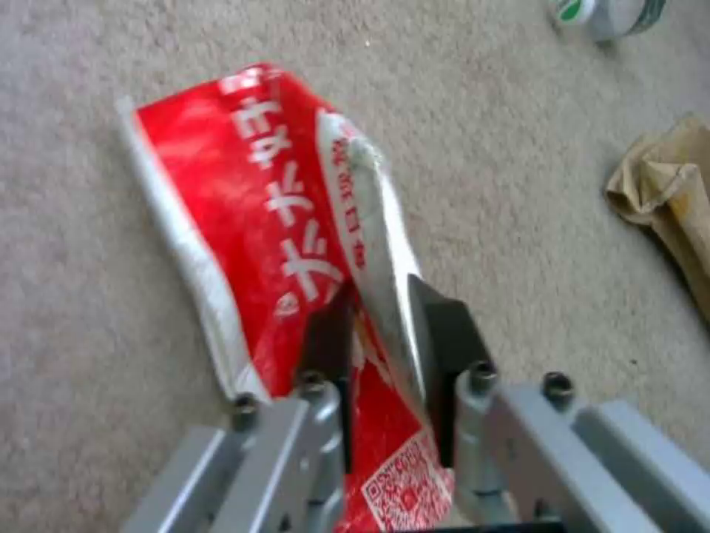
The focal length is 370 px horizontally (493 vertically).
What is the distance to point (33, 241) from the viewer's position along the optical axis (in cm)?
11.6

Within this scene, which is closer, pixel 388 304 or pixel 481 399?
pixel 481 399

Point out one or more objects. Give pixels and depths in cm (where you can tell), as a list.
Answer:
- bottle (606, 10)
- brown paper wrapper (666, 194): 28.8 cm
- red-and-white wrapper (258, 209): 13.9 cm

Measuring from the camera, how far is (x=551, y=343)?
0.22 meters

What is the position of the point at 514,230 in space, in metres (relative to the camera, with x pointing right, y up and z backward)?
(0.103, 0.015, -0.234)

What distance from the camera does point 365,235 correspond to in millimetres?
121

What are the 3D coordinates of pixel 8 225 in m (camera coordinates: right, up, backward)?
(-0.109, 0.009, -0.114)

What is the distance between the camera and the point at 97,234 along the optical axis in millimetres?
125

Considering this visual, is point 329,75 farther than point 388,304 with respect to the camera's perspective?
Yes

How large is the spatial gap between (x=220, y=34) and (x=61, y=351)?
0.405 ft

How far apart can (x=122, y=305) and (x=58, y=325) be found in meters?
0.02

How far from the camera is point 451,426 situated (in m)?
0.09

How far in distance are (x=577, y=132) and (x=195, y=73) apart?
0.32 m

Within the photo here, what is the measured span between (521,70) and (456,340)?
0.27 meters

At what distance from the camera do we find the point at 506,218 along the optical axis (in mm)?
234

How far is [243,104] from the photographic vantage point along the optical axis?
14.6 centimetres

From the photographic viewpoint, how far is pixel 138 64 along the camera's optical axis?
0.15m
